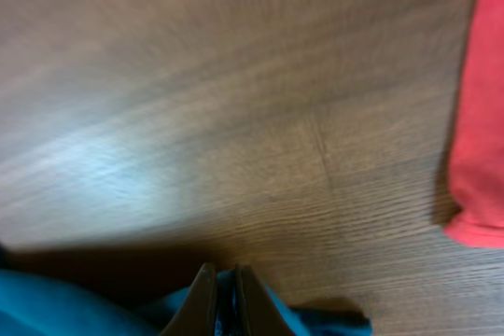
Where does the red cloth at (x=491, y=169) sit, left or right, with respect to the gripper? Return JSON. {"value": "right"}
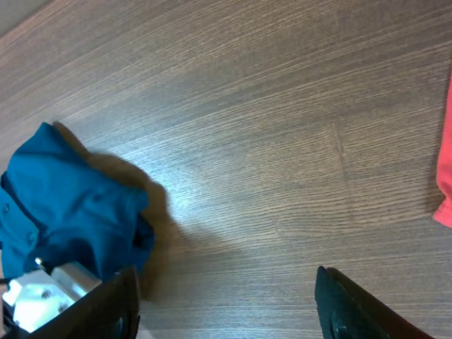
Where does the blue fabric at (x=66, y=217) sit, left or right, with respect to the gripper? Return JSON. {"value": "left"}
